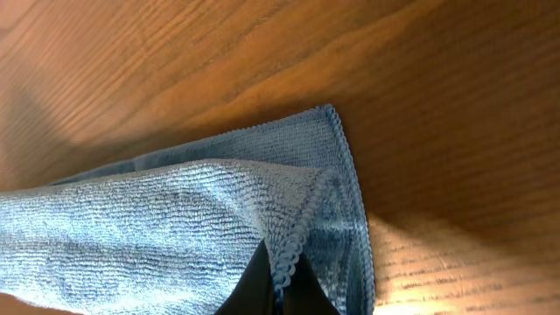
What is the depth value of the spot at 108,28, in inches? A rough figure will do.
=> 8 inches
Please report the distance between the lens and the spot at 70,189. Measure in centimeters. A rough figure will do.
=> 19 centimeters
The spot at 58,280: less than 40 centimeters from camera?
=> yes
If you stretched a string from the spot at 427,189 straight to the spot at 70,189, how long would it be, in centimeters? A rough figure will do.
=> 22 centimeters
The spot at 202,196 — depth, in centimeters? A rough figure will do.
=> 14 centimeters
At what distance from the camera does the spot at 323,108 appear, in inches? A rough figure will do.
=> 5 inches
